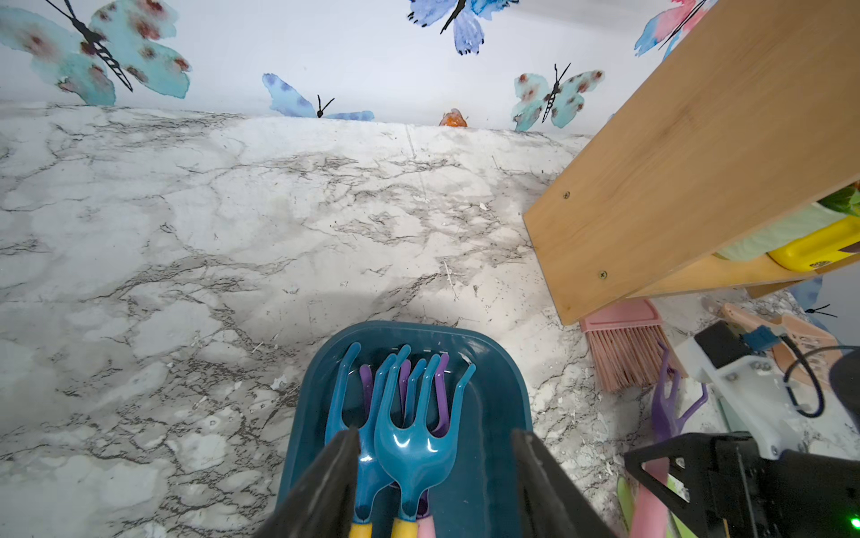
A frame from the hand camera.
[request] Q: lateral offset of the storage box at (492, 418) from the end effector's fingertips. Use millimetres. Return JSON. Use signs: + is right.
[reply] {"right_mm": 51}
[request] How much more forward travel do the fingers need to be level with the storage box at (492, 418)? Use millimetres. Return JSON.
[reply] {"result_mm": 119}
